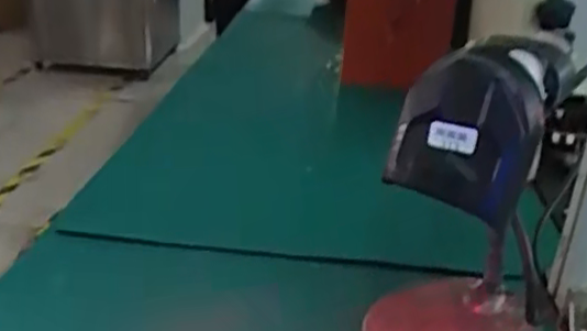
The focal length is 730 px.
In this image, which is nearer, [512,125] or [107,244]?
[512,125]

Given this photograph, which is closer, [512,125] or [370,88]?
[512,125]

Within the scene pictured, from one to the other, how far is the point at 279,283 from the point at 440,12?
2.159ft

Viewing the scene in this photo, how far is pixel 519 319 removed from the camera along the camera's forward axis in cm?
51.7

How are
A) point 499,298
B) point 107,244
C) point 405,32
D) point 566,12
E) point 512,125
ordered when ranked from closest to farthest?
point 512,125 < point 499,298 < point 107,244 < point 566,12 < point 405,32

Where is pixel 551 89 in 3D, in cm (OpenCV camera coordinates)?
(15.8, -4.6, 44.3)

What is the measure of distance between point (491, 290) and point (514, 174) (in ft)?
0.532

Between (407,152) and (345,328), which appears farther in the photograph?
(345,328)

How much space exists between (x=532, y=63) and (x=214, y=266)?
288 mm

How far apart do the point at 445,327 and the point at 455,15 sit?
709 mm

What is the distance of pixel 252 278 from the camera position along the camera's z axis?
57.9cm

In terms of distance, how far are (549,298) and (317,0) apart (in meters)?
1.155

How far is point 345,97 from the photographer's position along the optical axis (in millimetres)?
1137

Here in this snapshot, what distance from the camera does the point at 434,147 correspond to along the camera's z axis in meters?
0.383

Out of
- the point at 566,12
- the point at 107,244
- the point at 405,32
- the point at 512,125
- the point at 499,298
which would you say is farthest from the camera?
the point at 405,32

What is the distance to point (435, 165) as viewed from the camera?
0.390 metres

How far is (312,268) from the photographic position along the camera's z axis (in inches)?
22.96

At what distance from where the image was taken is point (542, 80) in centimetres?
44.5

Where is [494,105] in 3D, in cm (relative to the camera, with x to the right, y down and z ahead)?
(10.4, -3.1, 37.4)

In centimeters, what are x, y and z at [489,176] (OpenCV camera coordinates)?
(10.2, 0.6, 37.6)

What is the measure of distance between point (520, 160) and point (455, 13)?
2.494 feet

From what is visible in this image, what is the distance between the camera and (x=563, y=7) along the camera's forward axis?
700 mm

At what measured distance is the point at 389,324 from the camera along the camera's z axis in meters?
0.505
